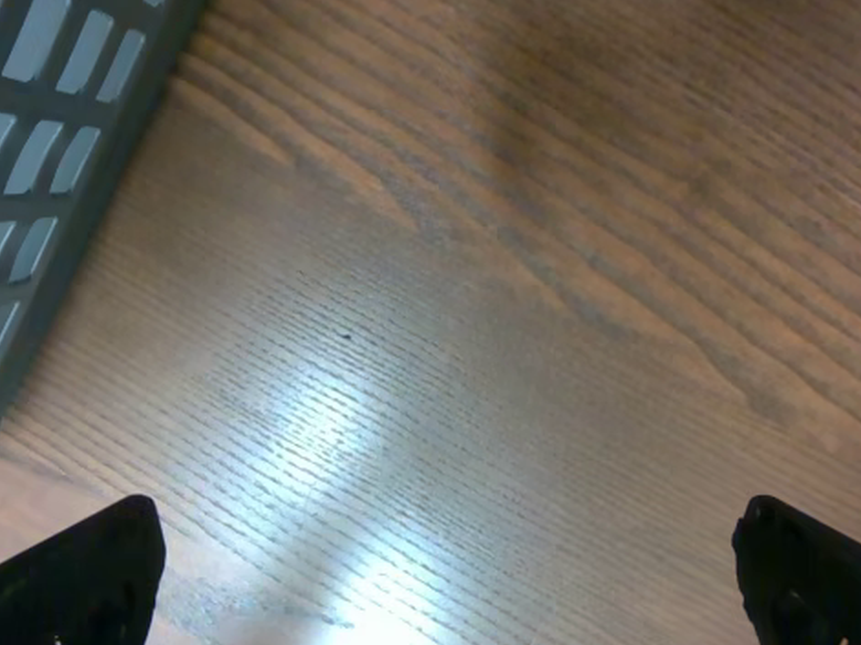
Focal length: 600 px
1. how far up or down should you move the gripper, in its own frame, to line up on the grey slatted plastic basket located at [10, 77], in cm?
up: 6.2 centimetres
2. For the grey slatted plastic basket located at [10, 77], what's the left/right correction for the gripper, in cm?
left: 11.2 centimetres
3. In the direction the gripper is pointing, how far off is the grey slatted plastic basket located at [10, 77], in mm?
94 millimetres
